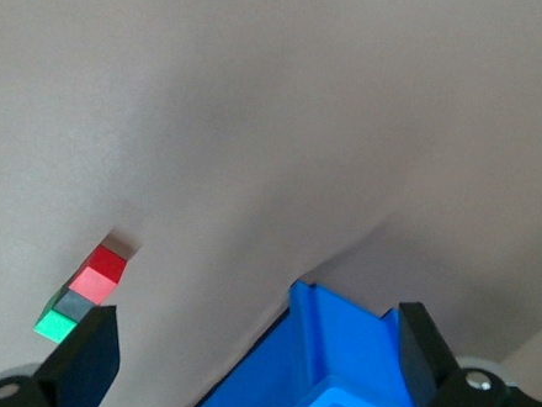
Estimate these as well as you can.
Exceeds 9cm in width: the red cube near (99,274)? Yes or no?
No

